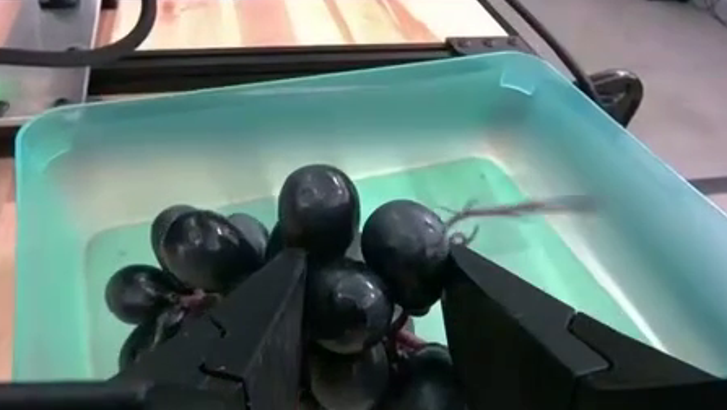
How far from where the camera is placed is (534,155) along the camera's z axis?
0.30 meters

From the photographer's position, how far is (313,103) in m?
0.26

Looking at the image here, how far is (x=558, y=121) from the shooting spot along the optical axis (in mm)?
285

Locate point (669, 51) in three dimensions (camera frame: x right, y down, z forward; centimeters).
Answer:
(136.1, -68.7, 240.3)

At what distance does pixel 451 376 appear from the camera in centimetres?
10.1

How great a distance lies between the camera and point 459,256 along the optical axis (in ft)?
0.33

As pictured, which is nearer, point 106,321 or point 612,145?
point 106,321

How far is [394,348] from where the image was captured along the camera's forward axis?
106 mm

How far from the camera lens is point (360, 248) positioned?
0.361 ft

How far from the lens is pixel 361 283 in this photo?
0.315 ft

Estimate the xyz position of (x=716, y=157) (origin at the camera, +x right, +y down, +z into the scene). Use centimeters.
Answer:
(121.0, -16.6, 187.4)

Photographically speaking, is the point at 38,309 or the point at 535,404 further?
the point at 38,309

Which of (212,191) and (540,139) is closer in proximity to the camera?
(212,191)

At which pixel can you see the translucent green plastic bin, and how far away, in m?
[662,248], 0.237 m

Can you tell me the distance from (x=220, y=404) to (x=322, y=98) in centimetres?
22.3

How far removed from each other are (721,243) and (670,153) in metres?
1.88

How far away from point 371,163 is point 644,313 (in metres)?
0.15

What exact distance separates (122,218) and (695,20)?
123.94 inches
